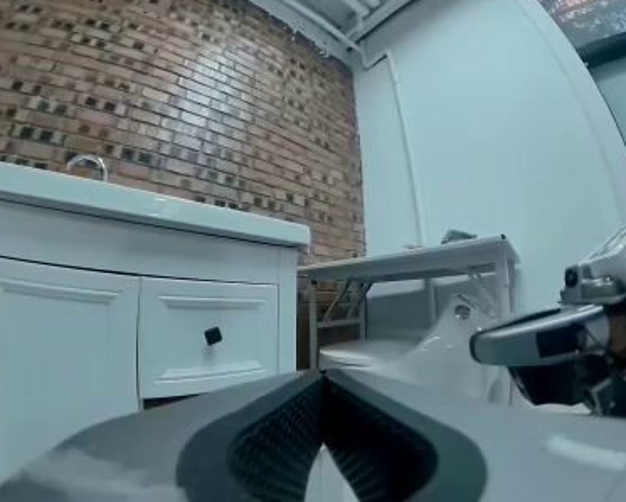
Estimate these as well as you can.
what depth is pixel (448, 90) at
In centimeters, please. Around 116.6cm.
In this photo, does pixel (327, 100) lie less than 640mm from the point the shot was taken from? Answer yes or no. no
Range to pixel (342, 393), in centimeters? I'd say 9.5cm.
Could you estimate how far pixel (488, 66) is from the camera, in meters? The depth is 0.997m.
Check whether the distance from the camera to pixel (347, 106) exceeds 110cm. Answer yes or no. yes
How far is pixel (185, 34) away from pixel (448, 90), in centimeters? About 140.8cm apart.
